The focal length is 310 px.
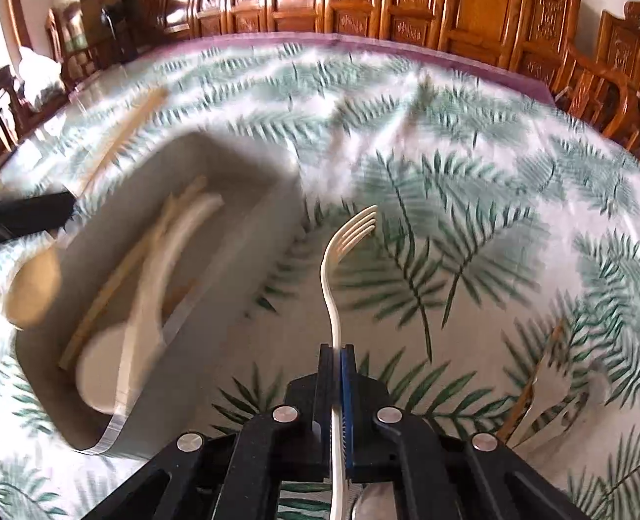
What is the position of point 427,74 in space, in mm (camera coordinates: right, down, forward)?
(162, -294, 393)

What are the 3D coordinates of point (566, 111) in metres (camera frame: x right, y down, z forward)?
(0.720, -0.463, 0.604)

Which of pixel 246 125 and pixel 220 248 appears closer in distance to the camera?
pixel 220 248

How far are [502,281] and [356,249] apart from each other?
105mm

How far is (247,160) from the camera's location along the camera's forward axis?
0.209 m

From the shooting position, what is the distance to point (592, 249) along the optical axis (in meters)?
0.197

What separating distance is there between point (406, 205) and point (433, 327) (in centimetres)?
9.9

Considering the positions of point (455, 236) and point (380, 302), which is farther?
point (455, 236)

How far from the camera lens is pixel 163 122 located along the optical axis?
0.335 m

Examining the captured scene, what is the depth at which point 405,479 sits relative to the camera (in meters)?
0.053

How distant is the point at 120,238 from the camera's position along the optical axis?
192mm

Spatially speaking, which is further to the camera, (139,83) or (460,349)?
(139,83)

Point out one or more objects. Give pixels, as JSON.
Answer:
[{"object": "cream fork", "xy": [327, 268]}]

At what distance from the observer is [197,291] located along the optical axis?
126mm

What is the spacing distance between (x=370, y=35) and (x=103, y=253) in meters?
1.171

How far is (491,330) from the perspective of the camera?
163 millimetres

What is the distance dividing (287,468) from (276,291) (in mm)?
127

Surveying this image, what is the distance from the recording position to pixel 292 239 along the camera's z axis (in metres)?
0.205
